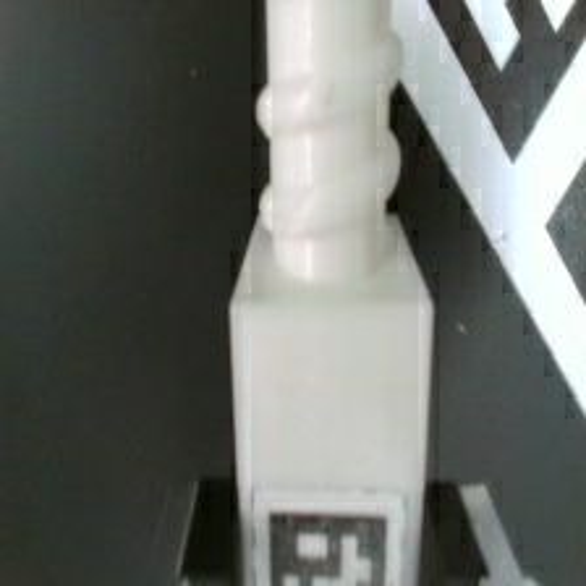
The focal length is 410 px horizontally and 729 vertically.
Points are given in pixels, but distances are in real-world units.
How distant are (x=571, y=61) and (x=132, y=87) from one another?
0.351 feet

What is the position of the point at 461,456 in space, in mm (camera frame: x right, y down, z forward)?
(48, 27, 120)

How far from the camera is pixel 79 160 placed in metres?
0.102

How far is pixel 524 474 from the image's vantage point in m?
0.122

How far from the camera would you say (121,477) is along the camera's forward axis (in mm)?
116

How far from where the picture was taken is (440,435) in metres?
0.118

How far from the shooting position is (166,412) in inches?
4.48

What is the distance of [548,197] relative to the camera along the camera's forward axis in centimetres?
10.7

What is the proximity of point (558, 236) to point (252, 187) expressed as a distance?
0.081m

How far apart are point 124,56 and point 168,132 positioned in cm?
1.4

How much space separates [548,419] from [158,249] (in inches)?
4.39

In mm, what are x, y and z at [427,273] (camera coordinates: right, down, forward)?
(35, -2, 110)

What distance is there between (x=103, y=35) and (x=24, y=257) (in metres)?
0.038

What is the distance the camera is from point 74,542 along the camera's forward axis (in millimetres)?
119

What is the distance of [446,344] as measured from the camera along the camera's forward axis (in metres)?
0.113

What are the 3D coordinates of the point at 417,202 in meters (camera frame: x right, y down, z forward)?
(0.031, -0.012, 0.106)

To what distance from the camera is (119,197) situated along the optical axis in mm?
103
